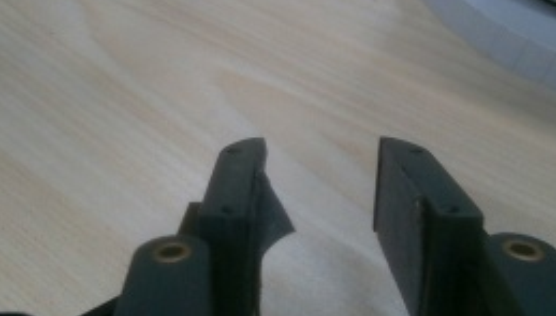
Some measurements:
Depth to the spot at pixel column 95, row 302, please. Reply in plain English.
The spot at pixel column 95, row 302 appears at a camera distance of 12.7 centimeters.
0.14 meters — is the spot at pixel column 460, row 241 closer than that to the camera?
Yes
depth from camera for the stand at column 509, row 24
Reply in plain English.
The distance between the lens and the stand at column 509, row 24 is 15.5 centimeters.
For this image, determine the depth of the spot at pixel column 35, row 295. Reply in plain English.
In camera coordinates, the spot at pixel column 35, row 295 has a depth of 12.9 centimeters.
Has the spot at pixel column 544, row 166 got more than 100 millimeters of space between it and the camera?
Yes
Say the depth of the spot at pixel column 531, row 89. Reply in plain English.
In this image, the depth of the spot at pixel column 531, row 89 is roughly 15.7 centimeters.
